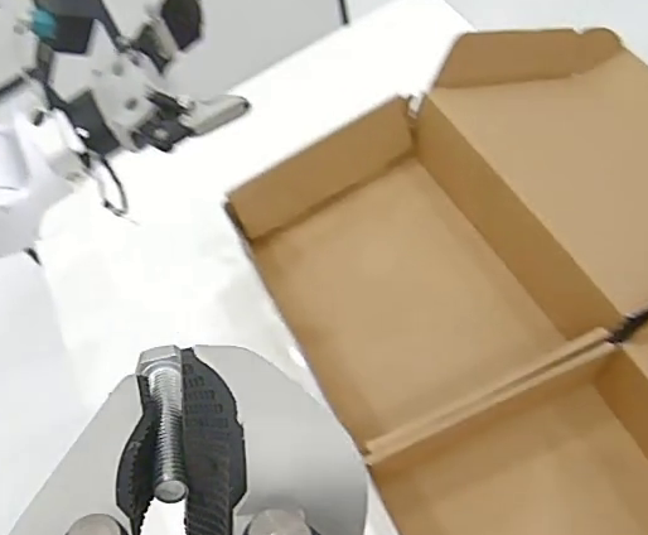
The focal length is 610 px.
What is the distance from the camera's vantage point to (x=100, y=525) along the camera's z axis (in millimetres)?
78

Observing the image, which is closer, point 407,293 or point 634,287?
point 634,287

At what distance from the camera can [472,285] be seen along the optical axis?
24.32 inches

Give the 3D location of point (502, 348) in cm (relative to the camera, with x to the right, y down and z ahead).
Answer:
(15.5, 7.5, 57.5)

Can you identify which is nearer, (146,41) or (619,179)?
(146,41)

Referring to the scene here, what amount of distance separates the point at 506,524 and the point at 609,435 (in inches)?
4.47

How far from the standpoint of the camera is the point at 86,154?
19.65 inches

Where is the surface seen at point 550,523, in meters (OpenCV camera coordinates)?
(0.180, 0.204, 0.486)

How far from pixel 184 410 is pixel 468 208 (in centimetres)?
56.9

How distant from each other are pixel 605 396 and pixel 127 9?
0.802 m

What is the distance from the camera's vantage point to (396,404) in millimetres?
561

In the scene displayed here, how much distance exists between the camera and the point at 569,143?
662 millimetres

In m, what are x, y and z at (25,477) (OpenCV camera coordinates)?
(-0.699, 0.474, 1.248)

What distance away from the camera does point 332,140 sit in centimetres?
66.7

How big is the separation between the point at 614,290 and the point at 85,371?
53.3 centimetres

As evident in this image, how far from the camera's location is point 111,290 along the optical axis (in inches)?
27.78

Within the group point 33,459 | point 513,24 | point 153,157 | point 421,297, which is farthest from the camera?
point 513,24

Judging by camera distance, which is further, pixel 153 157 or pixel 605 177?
pixel 153 157

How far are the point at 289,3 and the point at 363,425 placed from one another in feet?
2.593

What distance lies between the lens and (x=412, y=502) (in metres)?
0.511

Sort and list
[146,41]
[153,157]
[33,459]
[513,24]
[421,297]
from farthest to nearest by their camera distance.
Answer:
[513,24]
[33,459]
[153,157]
[421,297]
[146,41]

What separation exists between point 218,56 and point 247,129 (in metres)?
0.330

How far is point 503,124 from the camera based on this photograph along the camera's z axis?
0.665 meters
